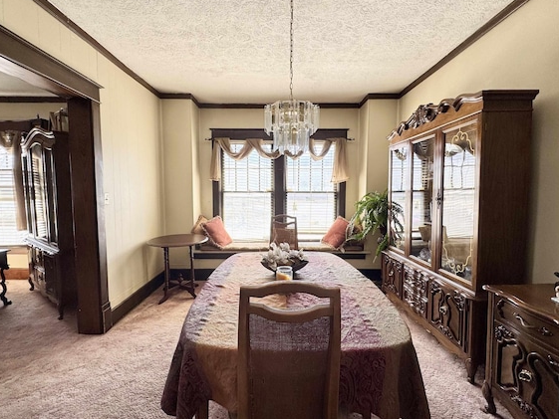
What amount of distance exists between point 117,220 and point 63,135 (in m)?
1.06

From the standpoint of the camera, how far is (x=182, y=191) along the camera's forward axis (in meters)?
4.29

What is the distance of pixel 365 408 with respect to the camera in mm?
1246

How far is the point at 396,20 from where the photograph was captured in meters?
2.33

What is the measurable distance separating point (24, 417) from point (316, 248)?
3398mm

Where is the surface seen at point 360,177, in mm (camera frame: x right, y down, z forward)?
(1272, -507, 4586)

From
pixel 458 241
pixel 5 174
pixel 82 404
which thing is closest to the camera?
pixel 82 404

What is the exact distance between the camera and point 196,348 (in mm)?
1264

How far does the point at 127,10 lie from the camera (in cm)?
215

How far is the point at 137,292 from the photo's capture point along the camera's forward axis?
3.49m

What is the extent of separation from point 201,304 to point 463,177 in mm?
2089

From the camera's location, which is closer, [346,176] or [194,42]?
[194,42]

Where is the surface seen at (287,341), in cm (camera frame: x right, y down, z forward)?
(3, 47, 102)

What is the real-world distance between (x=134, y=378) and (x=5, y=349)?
140 centimetres

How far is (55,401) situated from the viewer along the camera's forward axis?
6.29 ft

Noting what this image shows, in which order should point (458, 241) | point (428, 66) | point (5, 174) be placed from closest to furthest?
1. point (458, 241)
2. point (428, 66)
3. point (5, 174)

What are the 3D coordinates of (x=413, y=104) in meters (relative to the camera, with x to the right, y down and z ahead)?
(1.73, -1.37, 3.77)

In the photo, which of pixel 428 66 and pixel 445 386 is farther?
pixel 428 66

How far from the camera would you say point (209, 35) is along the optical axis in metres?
2.52

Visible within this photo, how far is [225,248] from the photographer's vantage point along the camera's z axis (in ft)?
14.2

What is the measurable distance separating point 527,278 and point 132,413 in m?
2.83

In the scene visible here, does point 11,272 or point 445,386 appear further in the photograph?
point 11,272

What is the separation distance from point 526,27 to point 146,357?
3.85m
